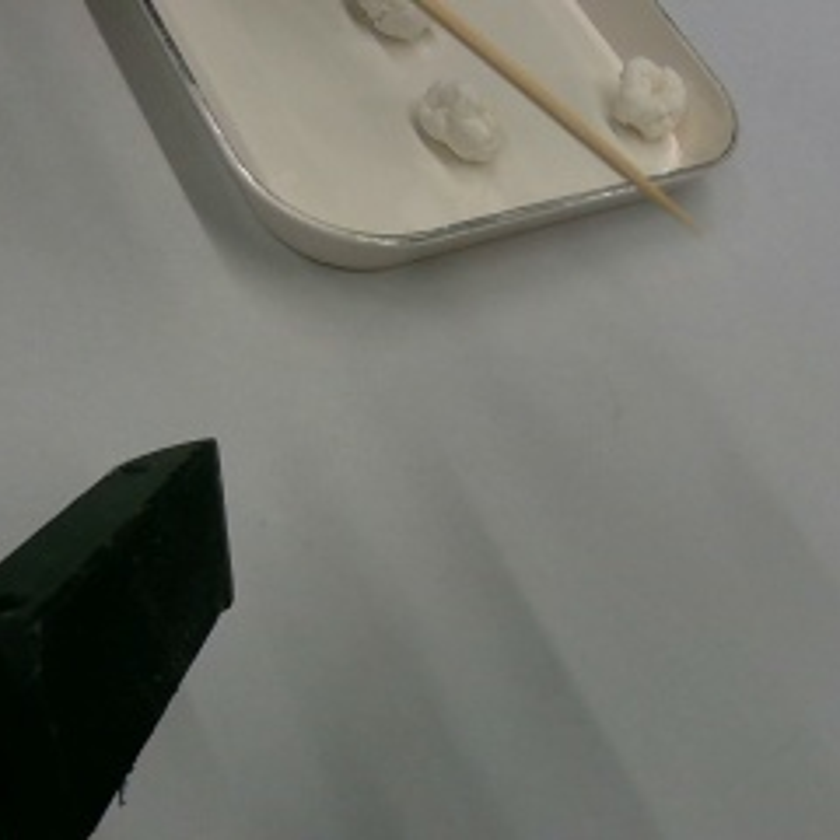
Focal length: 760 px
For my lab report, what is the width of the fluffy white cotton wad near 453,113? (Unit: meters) 0.013 m
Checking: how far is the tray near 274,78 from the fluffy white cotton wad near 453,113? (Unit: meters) 0.045 m
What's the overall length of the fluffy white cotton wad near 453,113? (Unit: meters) 0.024 m
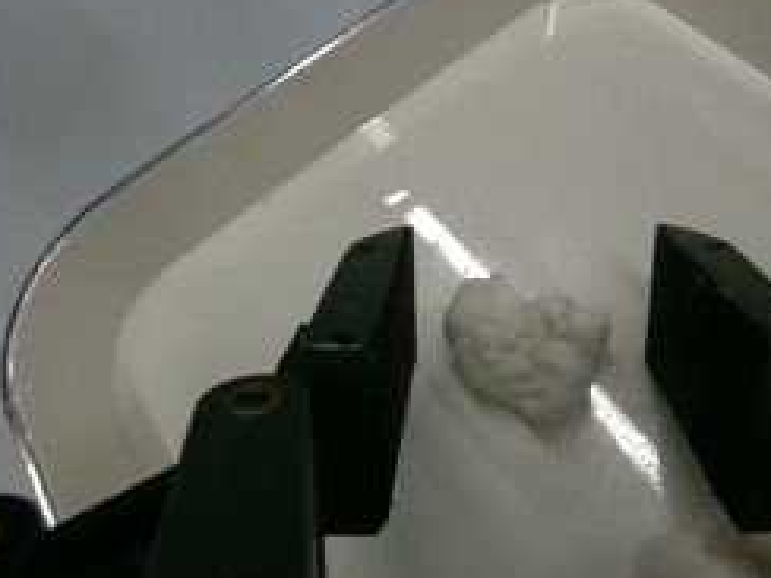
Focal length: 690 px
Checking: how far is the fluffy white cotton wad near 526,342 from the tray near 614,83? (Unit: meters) 0.065 m
